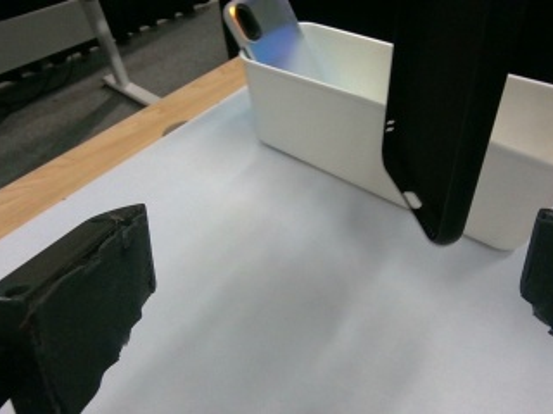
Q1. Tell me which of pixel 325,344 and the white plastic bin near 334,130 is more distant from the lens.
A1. I'd go with the white plastic bin near 334,130.

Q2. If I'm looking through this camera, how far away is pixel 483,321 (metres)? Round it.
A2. Close to 0.24 metres.

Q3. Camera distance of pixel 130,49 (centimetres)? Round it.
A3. 212 centimetres.

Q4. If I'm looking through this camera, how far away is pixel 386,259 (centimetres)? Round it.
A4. Estimated at 28 centimetres.

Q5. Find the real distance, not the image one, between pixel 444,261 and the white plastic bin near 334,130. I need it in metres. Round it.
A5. The distance is about 0.14 metres.

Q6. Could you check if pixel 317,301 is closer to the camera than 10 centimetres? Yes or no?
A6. no

